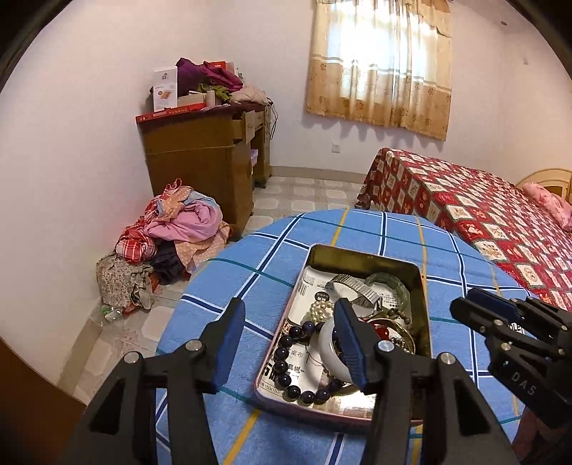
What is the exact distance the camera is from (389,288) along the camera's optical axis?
10.83 inches

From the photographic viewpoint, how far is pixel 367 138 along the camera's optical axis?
1.924 metres

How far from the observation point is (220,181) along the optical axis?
1.123 metres

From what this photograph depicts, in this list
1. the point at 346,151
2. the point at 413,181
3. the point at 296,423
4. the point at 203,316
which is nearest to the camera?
the point at 296,423

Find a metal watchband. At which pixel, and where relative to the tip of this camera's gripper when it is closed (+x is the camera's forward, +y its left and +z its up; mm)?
(352,284), offset (139, -82, -14)

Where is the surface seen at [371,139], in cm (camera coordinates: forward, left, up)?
(192.1, -83.3, 108.0)

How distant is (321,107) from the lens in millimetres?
1735

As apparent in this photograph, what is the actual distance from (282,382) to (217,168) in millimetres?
1116

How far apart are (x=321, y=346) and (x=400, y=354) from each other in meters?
0.122

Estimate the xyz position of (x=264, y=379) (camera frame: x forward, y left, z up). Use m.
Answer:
(0.172, 0.022, -0.119)

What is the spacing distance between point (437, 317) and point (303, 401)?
206 millimetres

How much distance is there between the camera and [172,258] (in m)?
0.972

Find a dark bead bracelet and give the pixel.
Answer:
(286, 352)

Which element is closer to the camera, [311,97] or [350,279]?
[350,279]

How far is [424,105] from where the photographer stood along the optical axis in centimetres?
151.5

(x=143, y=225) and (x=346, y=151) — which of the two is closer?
(x=143, y=225)

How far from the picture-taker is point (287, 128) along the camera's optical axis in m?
1.957

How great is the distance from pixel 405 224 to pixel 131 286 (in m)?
1.071

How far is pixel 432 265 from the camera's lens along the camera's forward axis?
30.5 cm
